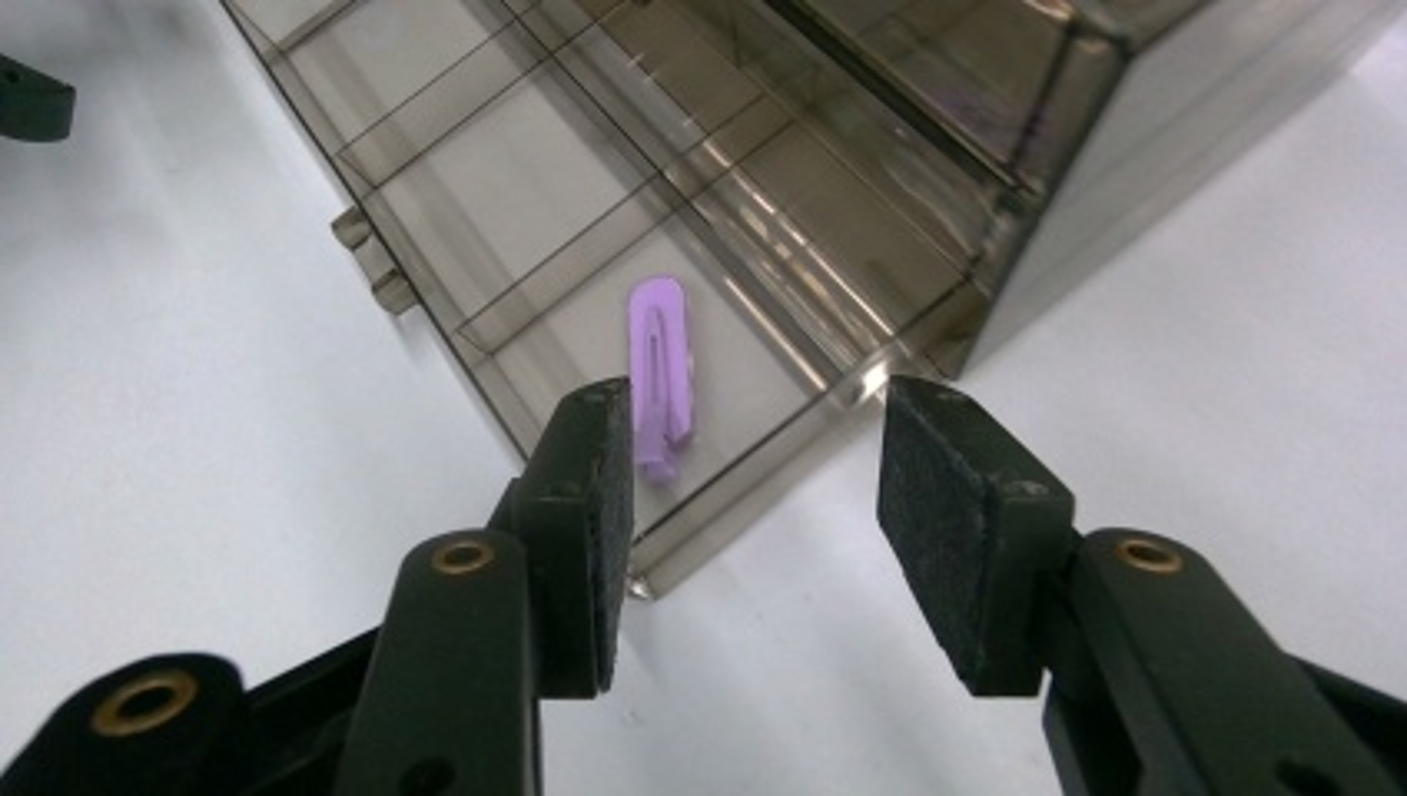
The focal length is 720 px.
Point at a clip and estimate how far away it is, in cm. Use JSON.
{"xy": [662, 376], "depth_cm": 17.6}
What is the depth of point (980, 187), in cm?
11.3
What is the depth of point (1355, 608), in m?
0.144
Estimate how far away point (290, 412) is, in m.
0.197
